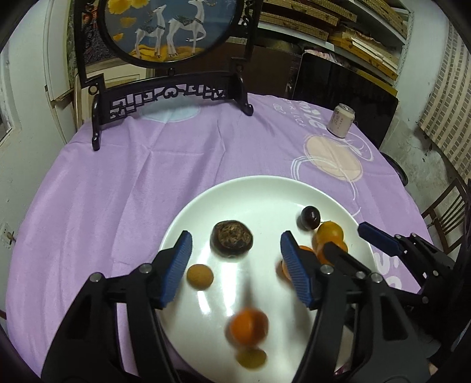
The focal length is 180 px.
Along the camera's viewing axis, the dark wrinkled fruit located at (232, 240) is 17.4 centimeters out.
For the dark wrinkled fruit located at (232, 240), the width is 4.4 centimeters.
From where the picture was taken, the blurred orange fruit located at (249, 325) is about 11.4 centimeters away.
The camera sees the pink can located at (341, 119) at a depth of 41.3 centimeters.
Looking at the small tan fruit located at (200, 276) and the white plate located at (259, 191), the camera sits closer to the small tan fruit.
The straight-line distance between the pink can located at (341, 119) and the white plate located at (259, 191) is 37.2 centimeters.
